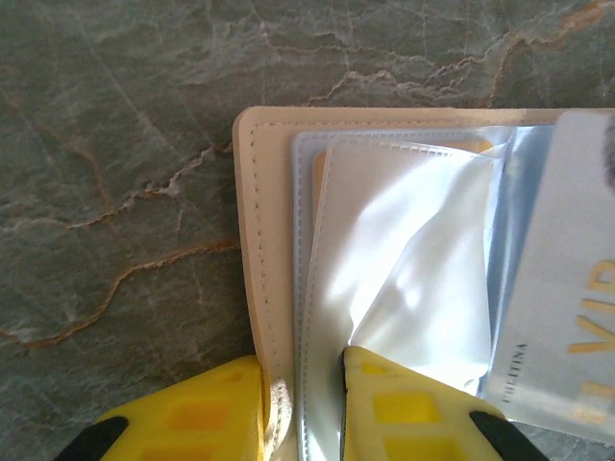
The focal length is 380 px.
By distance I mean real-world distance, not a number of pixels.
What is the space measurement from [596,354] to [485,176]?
0.056m

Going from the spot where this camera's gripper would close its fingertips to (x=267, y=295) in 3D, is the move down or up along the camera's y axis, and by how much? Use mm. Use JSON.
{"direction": "up", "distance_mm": 20}

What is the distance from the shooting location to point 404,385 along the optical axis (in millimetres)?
72

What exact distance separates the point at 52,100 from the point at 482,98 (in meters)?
0.105

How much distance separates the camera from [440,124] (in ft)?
0.325

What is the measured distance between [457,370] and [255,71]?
96 millimetres

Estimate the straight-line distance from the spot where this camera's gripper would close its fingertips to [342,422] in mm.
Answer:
16

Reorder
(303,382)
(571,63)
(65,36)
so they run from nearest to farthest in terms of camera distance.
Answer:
(65,36) → (303,382) → (571,63)

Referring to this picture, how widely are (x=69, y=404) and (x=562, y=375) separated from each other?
0.123 metres

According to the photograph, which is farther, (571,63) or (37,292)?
(571,63)

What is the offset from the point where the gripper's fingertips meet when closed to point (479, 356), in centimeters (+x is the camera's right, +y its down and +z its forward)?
(5.0, 0.2, 1.5)

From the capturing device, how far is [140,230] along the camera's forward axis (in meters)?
0.078

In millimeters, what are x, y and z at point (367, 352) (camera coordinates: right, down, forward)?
(15, 28, 87)

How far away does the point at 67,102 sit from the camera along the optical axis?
0.227ft

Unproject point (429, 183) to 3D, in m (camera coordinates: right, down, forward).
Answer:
(0.031, -0.012, 0.092)

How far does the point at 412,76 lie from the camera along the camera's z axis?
0.317 feet

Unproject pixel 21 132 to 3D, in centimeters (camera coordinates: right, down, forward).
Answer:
(-5.1, -1.8, 6.7)

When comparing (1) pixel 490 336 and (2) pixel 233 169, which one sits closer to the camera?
(2) pixel 233 169

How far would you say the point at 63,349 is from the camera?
0.076m

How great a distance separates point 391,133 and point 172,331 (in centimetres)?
6.9

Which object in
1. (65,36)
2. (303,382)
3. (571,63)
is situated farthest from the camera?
(571,63)

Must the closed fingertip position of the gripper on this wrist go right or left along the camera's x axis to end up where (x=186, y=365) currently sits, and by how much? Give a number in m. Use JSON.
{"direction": "left", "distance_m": 0.028}

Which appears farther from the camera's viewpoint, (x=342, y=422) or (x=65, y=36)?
(x=342, y=422)

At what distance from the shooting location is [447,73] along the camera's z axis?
100 mm

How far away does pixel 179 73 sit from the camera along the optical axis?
75 mm

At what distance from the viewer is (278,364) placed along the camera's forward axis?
3.44 inches

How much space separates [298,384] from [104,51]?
0.270ft
